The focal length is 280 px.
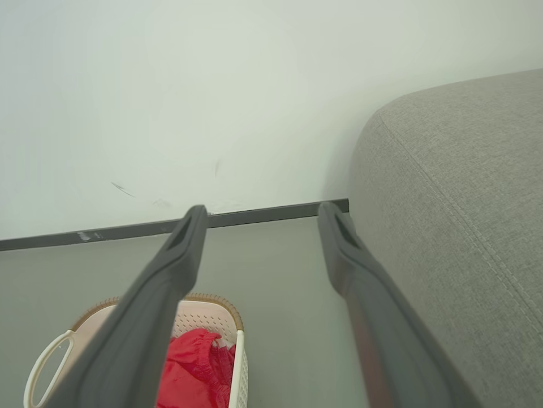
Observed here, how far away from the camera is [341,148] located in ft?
1.961

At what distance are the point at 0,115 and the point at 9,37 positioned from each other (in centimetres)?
18.4

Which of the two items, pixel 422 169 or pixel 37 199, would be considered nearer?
pixel 422 169

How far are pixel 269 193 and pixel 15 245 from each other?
0.835 m

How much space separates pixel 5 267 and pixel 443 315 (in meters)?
1.079

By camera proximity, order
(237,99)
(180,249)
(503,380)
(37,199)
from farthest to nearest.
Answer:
(37,199) > (237,99) > (503,380) > (180,249)

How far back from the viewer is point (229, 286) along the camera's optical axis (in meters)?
0.613

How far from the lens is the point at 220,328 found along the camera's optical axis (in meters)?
0.453

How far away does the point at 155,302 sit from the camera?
68 mm

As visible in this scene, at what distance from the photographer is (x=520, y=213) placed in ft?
0.722

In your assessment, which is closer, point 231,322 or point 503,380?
point 503,380

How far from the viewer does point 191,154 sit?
0.605 meters

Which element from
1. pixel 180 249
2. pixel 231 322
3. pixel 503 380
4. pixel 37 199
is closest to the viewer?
pixel 180 249

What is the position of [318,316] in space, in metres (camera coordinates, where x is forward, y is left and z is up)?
(0.536, -0.089, -0.212)

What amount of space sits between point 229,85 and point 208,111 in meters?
0.067

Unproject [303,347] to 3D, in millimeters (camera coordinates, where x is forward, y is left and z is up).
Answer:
(499, -58, -252)

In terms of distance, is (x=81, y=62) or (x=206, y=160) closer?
(x=81, y=62)

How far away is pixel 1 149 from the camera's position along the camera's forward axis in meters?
0.586

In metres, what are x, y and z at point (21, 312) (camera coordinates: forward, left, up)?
(0.633, 0.622, -0.272)

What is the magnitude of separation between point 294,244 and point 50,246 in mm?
750

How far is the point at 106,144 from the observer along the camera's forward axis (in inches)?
23.08

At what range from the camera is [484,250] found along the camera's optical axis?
0.225 meters

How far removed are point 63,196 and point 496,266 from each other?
850mm
